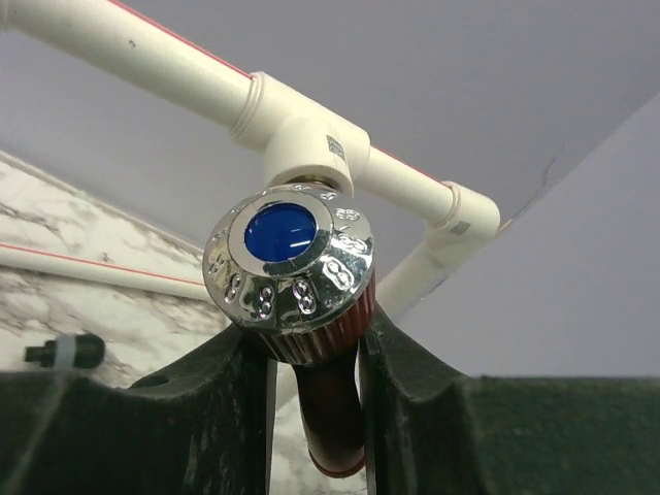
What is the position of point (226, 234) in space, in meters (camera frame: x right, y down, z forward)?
(-0.027, -0.004, 0.102)

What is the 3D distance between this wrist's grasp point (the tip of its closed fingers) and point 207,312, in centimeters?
46.1

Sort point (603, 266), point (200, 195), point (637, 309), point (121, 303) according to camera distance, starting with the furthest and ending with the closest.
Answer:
point (200, 195), point (121, 303), point (603, 266), point (637, 309)

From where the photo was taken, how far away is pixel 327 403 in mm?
115

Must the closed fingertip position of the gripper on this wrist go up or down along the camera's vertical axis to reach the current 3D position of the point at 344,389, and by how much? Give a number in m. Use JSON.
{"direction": "down", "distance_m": 0.020}

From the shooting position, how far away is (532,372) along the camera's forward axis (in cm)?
48.6

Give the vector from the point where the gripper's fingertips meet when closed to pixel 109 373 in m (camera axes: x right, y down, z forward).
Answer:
(-0.238, 0.115, 0.288)

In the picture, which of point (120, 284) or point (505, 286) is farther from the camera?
point (505, 286)

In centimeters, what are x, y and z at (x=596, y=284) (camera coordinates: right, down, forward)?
(30.7, 3.9, 46.7)

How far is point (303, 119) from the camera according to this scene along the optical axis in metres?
0.172

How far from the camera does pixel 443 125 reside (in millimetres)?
526

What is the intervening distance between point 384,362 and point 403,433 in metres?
0.031

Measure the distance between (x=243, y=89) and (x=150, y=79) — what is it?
36 mm

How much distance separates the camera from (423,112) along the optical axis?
1.693 feet

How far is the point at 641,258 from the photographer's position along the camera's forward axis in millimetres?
436

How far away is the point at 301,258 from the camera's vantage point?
9.3 centimetres

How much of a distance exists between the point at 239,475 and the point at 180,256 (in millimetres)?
579

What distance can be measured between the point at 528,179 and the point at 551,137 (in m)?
0.065

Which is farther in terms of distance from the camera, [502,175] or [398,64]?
[502,175]

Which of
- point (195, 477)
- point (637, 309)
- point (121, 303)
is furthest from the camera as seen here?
point (121, 303)

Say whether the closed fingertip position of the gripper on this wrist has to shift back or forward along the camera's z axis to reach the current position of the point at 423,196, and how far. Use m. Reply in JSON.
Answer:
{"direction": "forward", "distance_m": 0.067}

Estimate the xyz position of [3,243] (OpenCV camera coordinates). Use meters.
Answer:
(-0.381, -0.008, 0.461)

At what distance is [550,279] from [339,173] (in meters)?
0.462

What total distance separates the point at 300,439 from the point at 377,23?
0.517 metres

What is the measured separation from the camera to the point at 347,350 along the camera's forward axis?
10.6 centimetres

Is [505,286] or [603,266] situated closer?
[603,266]

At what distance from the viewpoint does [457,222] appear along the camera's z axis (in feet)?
0.753
